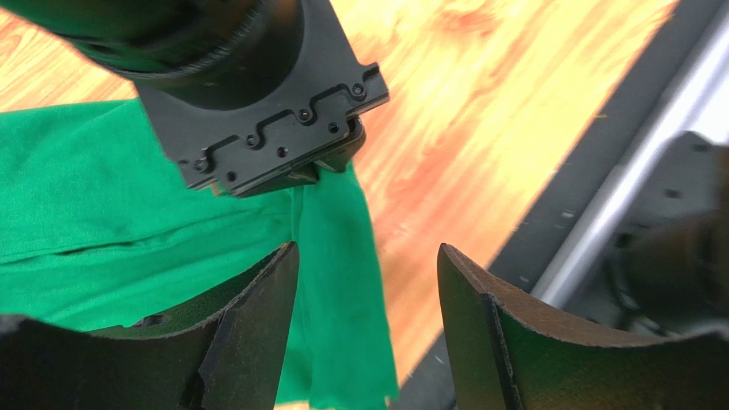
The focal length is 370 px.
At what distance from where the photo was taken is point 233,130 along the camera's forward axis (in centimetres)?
12.5

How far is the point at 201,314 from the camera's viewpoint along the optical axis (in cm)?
7.8

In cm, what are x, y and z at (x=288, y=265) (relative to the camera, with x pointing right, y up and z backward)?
(-2.8, -2.0, -12.9)

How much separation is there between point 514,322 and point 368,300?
0.136 meters

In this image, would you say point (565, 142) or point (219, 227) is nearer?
point (219, 227)

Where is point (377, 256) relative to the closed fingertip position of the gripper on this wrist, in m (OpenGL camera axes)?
(0.005, -0.009, -0.064)

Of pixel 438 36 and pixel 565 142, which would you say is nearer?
pixel 565 142

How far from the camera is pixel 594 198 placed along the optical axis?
0.258 meters

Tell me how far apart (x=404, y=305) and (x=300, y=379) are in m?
0.073

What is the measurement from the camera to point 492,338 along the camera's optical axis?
8.4 cm

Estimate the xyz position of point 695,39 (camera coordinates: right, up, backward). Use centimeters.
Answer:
(24.8, 12.9, -27.9)

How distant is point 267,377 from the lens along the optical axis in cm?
10.6

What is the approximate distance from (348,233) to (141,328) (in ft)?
0.470

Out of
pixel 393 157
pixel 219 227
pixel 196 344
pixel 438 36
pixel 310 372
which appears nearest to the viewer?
pixel 196 344

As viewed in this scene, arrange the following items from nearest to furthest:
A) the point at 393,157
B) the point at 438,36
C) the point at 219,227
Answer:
1. the point at 219,227
2. the point at 393,157
3. the point at 438,36

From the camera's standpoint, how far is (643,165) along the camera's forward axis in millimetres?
247

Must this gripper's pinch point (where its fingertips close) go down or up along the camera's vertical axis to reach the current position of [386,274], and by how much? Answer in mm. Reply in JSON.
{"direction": "down", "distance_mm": 22}

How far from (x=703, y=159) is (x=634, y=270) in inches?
3.97

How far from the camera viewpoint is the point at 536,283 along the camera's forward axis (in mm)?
246

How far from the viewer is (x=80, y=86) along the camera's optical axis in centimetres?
26.0

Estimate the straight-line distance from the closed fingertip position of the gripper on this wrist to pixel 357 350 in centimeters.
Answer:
8.3

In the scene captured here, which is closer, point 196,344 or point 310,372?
point 196,344

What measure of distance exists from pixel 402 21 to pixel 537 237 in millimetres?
185

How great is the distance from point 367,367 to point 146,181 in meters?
0.180

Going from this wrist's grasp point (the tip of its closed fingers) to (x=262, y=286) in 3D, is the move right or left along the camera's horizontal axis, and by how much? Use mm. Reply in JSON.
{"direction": "left", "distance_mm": 28}

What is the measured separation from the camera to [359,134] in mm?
139

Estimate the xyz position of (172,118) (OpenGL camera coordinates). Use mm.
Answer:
(-67, 31, -126)
